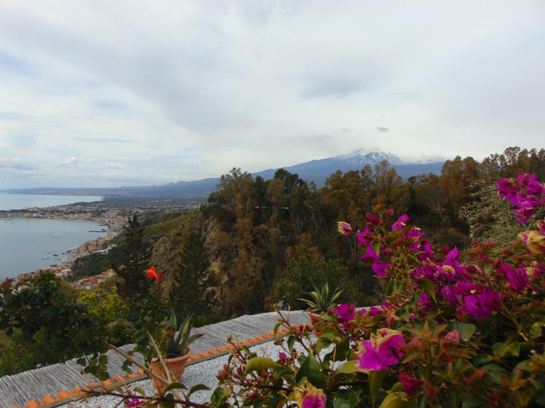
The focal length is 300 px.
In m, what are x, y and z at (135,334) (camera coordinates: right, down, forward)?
(-0.73, 0.70, 1.60)

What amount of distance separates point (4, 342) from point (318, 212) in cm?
1573

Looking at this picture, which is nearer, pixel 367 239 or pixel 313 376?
pixel 313 376

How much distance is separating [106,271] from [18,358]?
74.2 feet

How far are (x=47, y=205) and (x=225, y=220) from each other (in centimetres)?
7667

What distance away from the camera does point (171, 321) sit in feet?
9.40

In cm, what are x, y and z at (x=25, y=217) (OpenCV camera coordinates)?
(-5155, 290, 6212)

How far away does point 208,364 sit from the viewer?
301cm

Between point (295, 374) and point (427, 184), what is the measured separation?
64.3ft

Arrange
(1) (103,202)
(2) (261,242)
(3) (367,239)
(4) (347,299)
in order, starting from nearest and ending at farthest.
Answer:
(3) (367,239), (4) (347,299), (2) (261,242), (1) (103,202)

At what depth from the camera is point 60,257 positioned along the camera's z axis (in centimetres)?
3378

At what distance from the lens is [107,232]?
160 ft

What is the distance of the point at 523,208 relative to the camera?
2.64 ft

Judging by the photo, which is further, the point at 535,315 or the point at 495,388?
the point at 535,315

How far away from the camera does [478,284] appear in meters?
0.54

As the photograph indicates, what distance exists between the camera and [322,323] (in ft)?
2.35

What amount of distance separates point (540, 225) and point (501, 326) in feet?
0.76

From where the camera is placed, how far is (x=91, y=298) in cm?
864

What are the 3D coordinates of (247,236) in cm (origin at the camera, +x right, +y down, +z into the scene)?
(-149, 193, 1795)

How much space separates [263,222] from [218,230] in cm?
344

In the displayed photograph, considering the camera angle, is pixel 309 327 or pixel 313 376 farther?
pixel 309 327

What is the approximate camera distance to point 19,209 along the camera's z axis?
6944 centimetres

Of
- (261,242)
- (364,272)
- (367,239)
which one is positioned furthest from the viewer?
(261,242)
